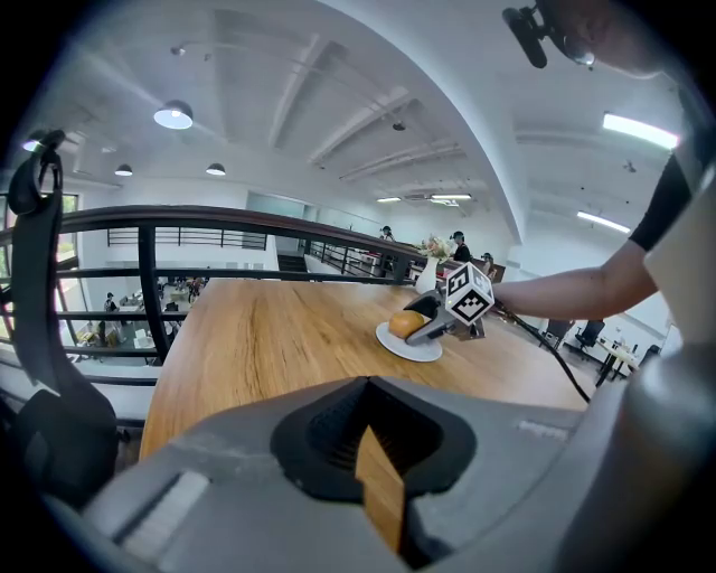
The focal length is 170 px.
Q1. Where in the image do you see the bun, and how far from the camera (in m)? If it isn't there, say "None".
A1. <408, 323>, 0.35 meters

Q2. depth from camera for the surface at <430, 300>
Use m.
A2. 0.38

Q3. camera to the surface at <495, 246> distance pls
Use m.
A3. 3.83

